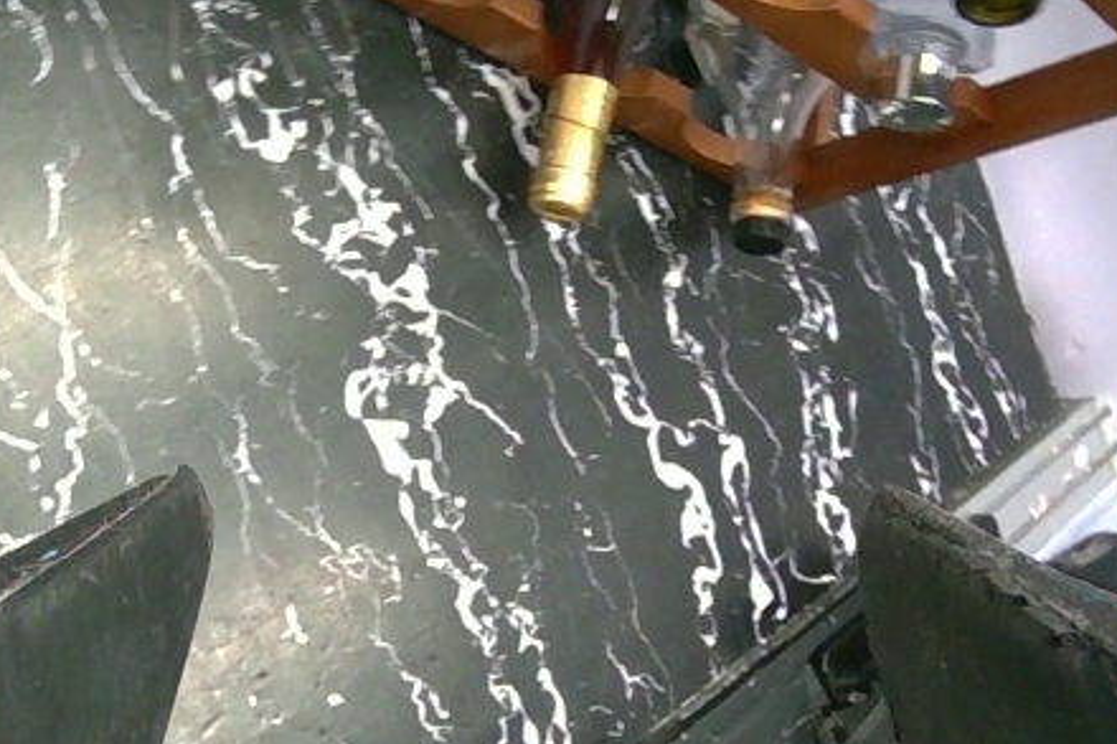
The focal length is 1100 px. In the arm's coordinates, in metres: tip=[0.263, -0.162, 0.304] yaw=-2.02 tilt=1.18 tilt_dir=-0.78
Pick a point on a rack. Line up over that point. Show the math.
Rack: pixel (818, 11)
Spot straight below the gripper: (7, 528)
Gap right in the picture ≈ 0.256 m
Gap up in the picture ≈ 0.211 m
Picture right, in the arm's axes = (cos(yaw), sin(yaw)) = (cos(-2.02), sin(-2.02)) = (-0.434, -0.901)
Picture up, in the arm's axes = (-sin(yaw), cos(yaw)) = (0.901, -0.434)
Move = gap right × picture right + gap up × picture up = 0.256 × (-0.434, -0.901) + 0.211 × (0.901, -0.434) = (0.079, -0.322) m
New position = tip + move = (0.263, -0.162) + (0.079, -0.322) = (0.342, -0.484) m
Length of the move = √(0.079² + (-0.322)²) = 0.332 m
Lined up before the move (within 0.02 m)? 0.332 ≥ 0.02, so no
